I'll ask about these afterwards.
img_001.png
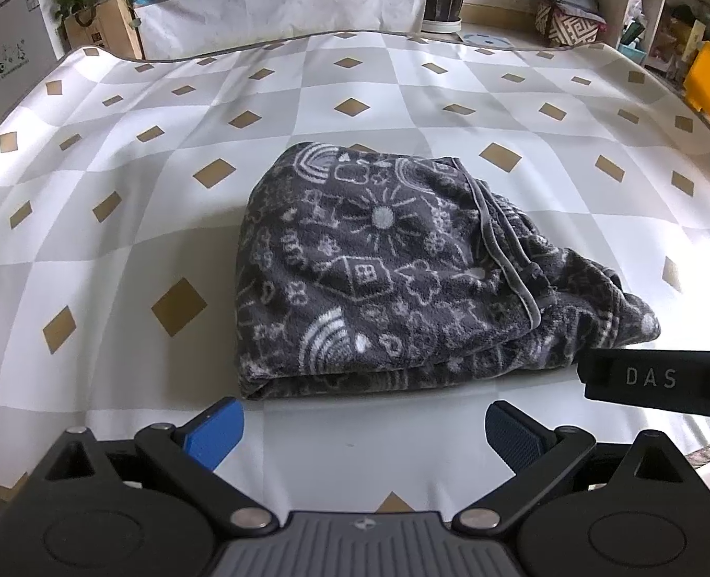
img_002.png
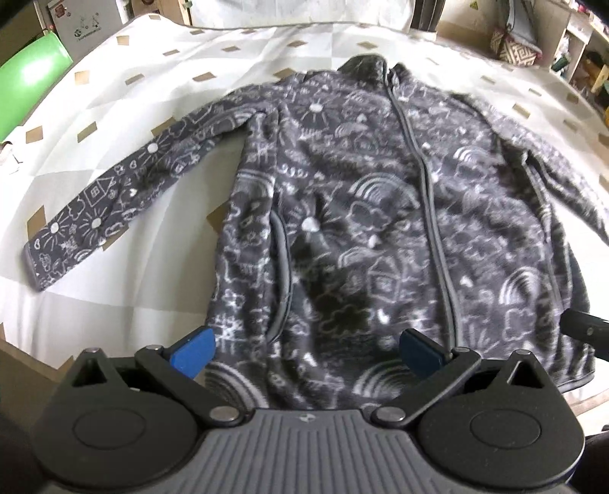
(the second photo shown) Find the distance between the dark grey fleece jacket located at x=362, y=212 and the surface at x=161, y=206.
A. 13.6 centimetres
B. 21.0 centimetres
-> B
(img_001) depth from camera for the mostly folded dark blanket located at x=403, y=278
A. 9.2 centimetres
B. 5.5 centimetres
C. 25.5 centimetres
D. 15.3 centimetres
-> C
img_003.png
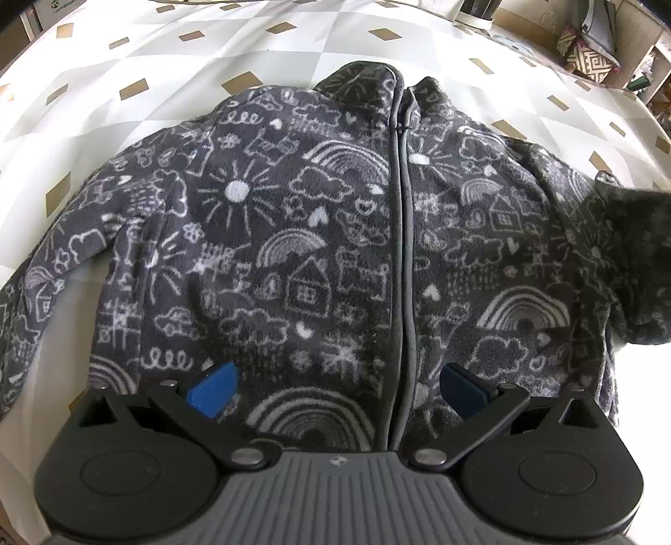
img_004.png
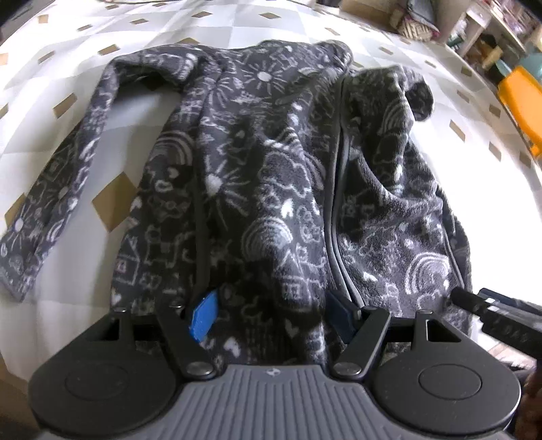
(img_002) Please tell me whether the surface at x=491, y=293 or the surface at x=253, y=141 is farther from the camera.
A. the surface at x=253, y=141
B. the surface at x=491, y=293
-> A
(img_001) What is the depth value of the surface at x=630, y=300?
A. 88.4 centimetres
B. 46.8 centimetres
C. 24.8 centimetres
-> C
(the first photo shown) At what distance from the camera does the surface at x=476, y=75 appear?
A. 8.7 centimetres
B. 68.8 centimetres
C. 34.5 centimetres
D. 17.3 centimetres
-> B
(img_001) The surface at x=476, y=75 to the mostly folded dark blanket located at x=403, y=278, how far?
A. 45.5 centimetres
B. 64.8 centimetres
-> B
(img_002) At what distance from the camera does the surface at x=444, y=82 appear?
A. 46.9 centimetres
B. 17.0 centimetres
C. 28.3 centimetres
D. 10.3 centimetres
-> A
